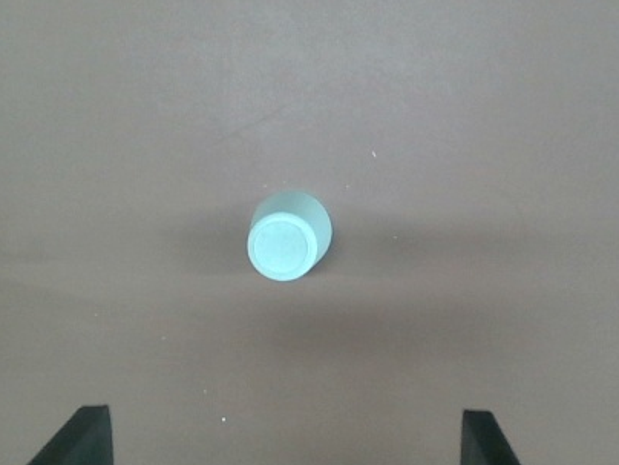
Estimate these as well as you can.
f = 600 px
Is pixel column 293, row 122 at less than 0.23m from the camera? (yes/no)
no

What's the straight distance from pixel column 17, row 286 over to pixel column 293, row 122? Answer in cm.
31.2cm

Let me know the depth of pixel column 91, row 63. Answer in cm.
The depth is 54.3cm.

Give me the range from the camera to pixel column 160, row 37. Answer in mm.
Roughly 535mm from the viewpoint.

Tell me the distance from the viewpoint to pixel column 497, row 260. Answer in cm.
55.2cm, roughly.

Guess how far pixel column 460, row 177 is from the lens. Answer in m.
Somewhere near 0.540m.

